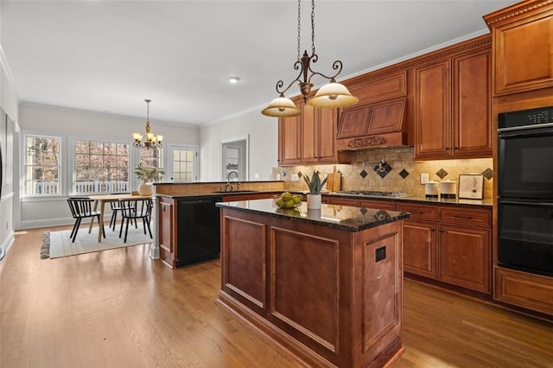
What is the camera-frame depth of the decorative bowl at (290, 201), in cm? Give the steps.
Opposite edges: (274, 200), (301, 200)
Real size parallel to the image plane ≈ 21.0 cm
Apparent size = 301 - 274 = 27 px
Focal length ≈ 290 px
Distance = focal length * real size / apparent size = 290 * 21.0 / 27 = 225.6 cm
